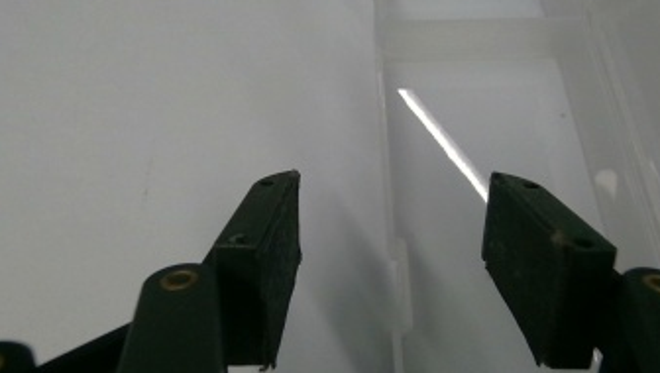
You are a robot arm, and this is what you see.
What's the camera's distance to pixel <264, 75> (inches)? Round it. 6
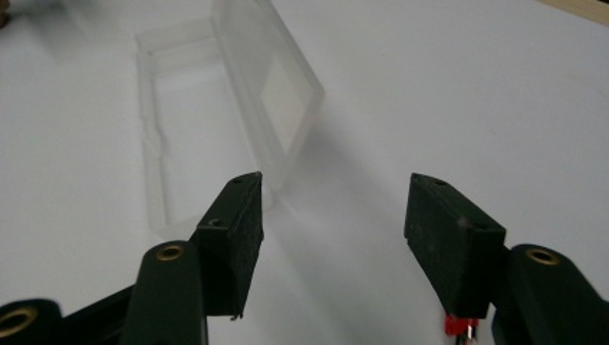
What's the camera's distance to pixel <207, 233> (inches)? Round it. 3
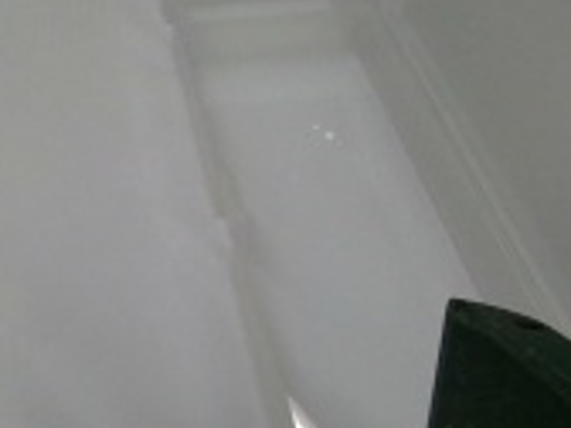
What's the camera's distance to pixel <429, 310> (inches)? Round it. 9
